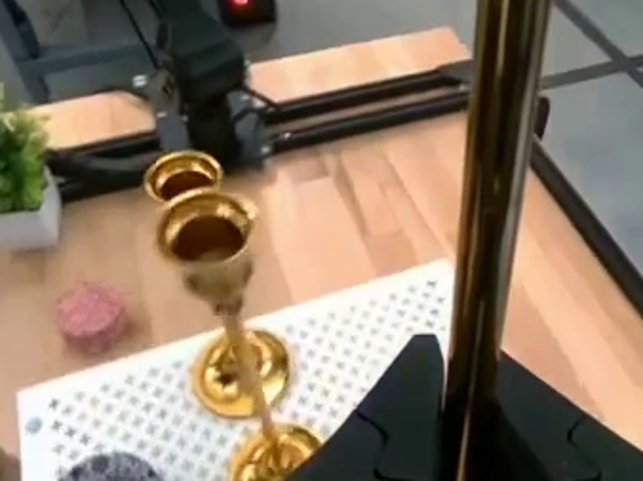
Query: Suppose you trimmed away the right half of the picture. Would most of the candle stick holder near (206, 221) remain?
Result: yes
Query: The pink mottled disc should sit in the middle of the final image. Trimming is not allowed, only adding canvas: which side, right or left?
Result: left
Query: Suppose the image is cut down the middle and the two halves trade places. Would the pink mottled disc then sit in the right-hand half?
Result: yes
